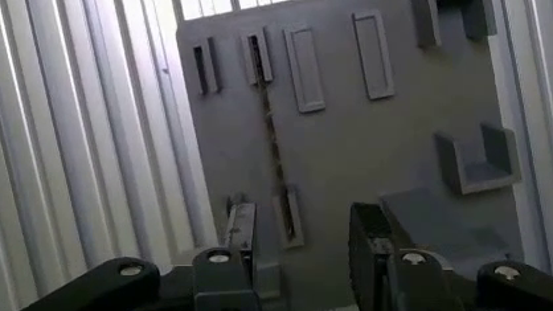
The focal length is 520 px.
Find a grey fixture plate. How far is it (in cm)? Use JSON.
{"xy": [377, 74], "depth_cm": 34.7}
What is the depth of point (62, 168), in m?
0.368
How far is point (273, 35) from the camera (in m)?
0.350
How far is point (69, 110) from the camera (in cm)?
36.7
